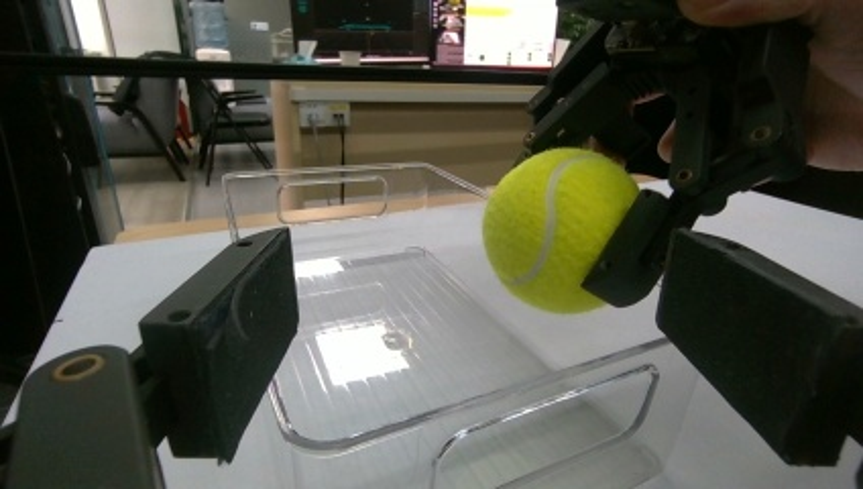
- Do you know how wide the yellow tennis ball located at (x=554, y=243) is?
- 2 inches
